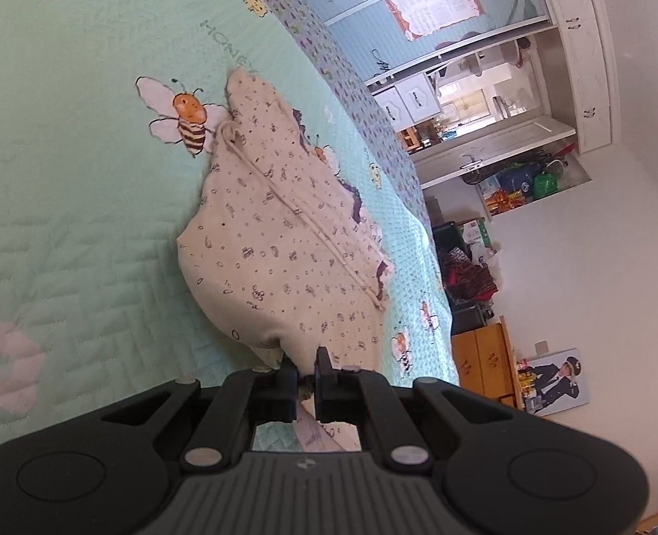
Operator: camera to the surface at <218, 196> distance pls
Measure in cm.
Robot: 32.5cm
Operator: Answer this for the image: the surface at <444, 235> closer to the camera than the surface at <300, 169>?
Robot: Nope
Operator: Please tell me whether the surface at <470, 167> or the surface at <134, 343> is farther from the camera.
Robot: The surface at <470, 167>
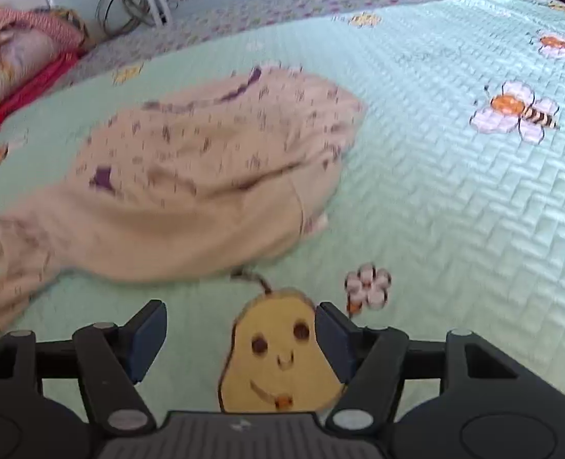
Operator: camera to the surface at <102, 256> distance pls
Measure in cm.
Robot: 31.1cm
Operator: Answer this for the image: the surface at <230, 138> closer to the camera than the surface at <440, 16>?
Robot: Yep
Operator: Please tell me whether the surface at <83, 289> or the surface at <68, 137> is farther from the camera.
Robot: The surface at <68, 137>
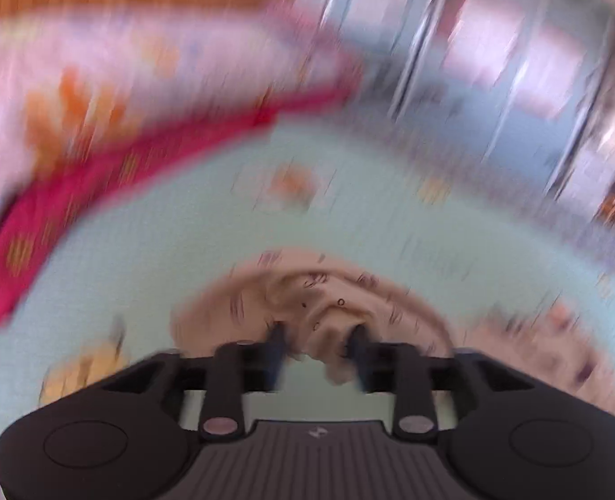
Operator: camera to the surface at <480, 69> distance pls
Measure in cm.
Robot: 176.2cm
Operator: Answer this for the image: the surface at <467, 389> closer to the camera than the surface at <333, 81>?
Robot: Yep
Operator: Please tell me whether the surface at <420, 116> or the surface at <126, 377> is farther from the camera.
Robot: The surface at <420, 116>
